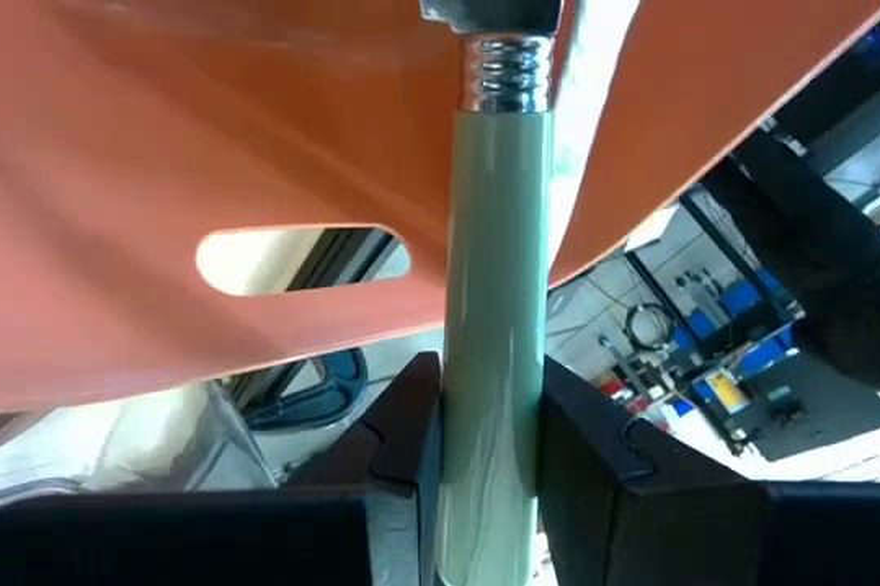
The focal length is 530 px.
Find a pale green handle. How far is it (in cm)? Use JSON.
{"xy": [503, 141], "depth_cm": 7.8}
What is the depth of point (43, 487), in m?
0.271
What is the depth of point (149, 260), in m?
0.082
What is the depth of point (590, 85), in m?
0.098
